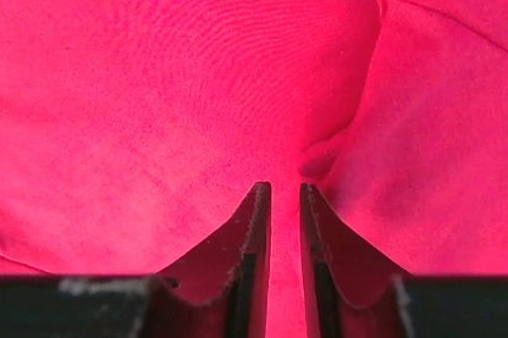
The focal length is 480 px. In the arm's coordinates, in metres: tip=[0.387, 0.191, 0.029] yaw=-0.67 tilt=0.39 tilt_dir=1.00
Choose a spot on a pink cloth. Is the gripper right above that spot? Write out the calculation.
Pink cloth: at (147, 25)
Going straight down, the gripper lands at: (286, 163)
Error right in the picture ≈ -0.041 m
Error up in the picture ≈ 0.048 m
Picture right, in the arm's axes = (cos(yaw), sin(yaw)) = (cos(-0.67), sin(-0.67)) = (0.784, -0.621)
Picture up, in the arm's axes = (-sin(yaw), cos(yaw)) = (0.621, 0.784)
Move = error right × picture right + error up × picture up = -0.041 × (0.784, -0.621) + 0.048 × (0.621, 0.784) = (-0.002, 0.063) m
Goal = tip + move = (0.387, 0.191) + (-0.002, 0.063) = (0.385, 0.254) m
Length of the move = √((-0.002)² + 0.063²) = 0.063 m
Lined up (within 0.02 m)? 0.063 ≥ 0.02, so no
